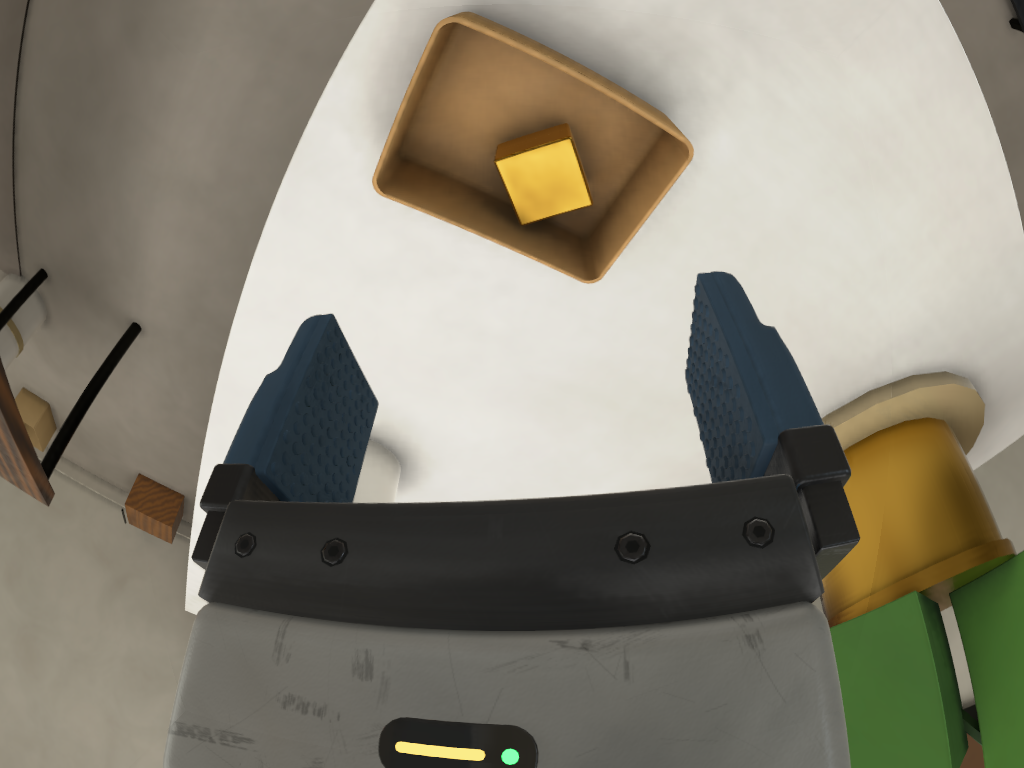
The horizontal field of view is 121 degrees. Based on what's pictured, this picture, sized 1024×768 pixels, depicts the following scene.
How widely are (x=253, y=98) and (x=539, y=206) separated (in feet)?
3.34

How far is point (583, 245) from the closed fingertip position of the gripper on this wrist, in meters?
0.21

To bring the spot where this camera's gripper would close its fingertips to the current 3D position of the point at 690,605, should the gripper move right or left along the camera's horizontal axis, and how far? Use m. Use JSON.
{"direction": "right", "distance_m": 0.021}

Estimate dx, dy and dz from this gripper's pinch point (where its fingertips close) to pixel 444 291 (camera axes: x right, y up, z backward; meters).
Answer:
(-0.055, 0.062, -0.244)

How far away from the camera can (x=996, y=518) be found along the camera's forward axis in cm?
121.6

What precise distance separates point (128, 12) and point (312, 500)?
54.23 inches

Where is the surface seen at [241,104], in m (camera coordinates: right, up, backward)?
(-0.635, 0.657, -0.879)

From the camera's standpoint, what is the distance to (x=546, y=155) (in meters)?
0.26

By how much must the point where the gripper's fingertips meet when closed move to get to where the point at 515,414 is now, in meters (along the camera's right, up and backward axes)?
(0.002, -0.041, -0.351)

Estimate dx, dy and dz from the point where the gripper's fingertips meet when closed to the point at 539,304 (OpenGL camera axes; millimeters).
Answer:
(20, 53, -251)

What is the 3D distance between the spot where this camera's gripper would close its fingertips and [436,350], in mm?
299

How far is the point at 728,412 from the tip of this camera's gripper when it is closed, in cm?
6.0

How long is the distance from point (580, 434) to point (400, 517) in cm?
44.4

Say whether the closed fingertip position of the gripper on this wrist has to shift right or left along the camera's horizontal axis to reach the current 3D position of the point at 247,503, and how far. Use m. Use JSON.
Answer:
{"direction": "left", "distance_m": 0.048}

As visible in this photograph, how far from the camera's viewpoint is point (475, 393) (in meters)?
0.46

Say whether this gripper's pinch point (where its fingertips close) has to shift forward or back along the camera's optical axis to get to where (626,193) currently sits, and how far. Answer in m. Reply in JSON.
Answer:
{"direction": "forward", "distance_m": 0.160}

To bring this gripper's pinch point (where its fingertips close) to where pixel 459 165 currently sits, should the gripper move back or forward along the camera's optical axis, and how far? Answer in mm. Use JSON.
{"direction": "forward", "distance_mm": 164}

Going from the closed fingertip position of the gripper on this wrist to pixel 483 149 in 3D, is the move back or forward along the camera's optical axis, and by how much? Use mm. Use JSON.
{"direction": "forward", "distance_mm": 155}

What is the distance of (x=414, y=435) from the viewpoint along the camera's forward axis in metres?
0.51

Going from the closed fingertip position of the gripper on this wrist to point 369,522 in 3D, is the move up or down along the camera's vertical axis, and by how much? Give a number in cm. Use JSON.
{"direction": "down", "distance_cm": 3.2}
